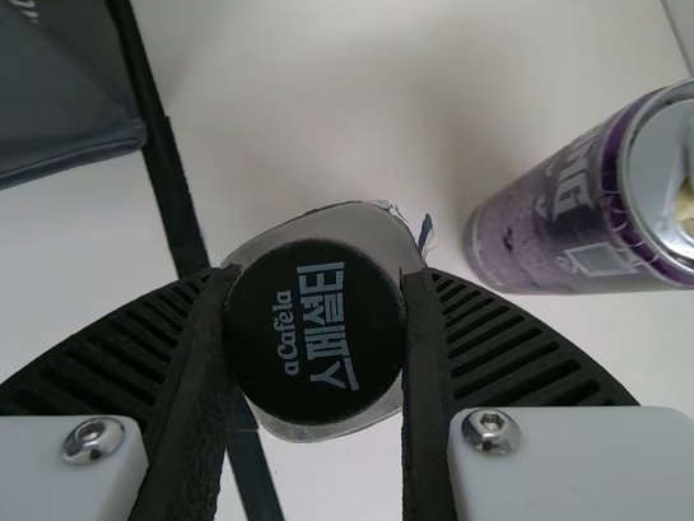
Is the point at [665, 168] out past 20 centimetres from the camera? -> no
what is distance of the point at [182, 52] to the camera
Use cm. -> 28.5
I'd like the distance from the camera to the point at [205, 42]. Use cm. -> 28.6
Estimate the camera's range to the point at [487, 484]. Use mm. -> 57
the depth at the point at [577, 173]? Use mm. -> 147
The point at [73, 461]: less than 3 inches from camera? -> yes
